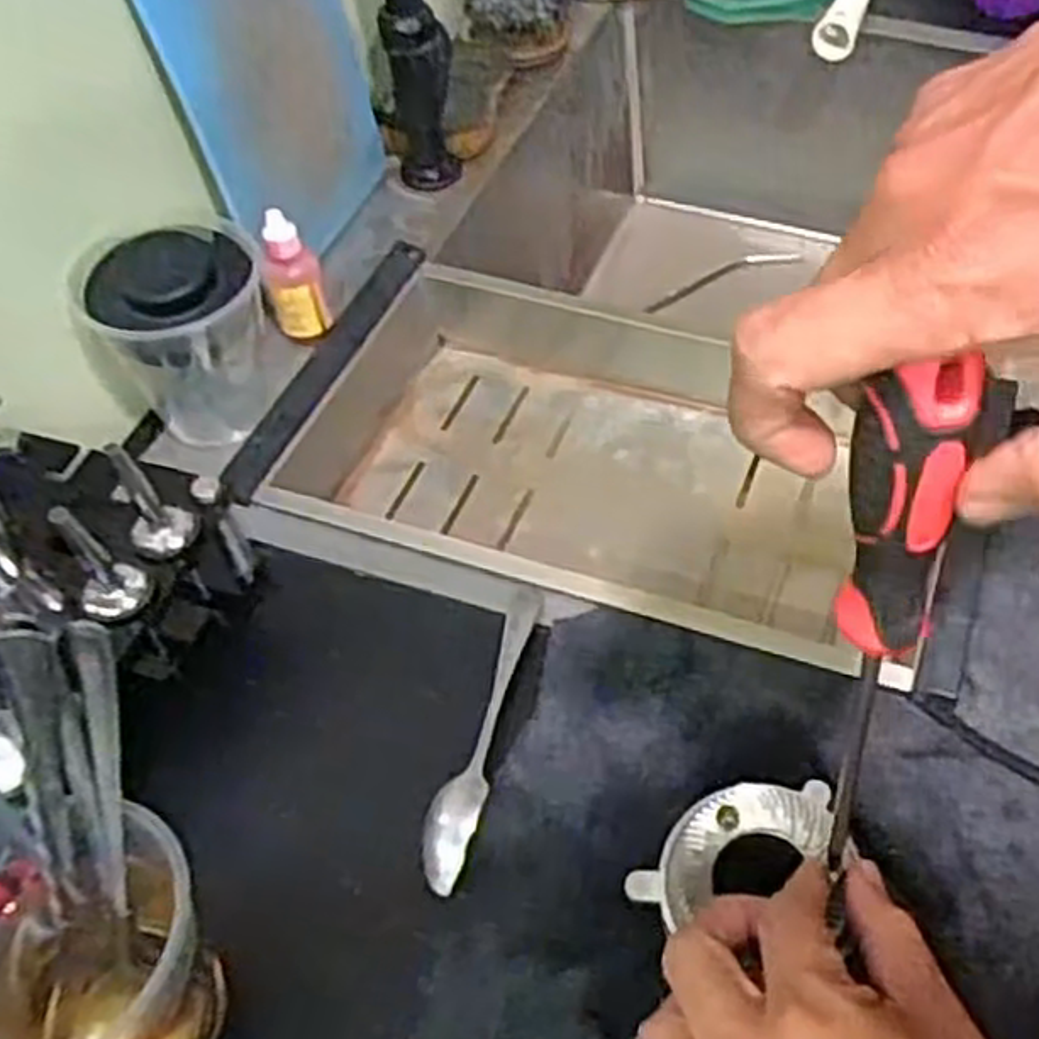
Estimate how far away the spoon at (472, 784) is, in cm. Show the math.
Edge pixels: (528, 588), (430, 890)
True size parallel to the image plane ≈ 14.0 cm
Size in the image = √((528 − 430)² + (890 − 588)²) = 318 px
Focal length ≈ 1140 px
Distance = focal length × true size ÷ size in the image = 1140 × 14.0 ÷ 318 = 50.2 cm
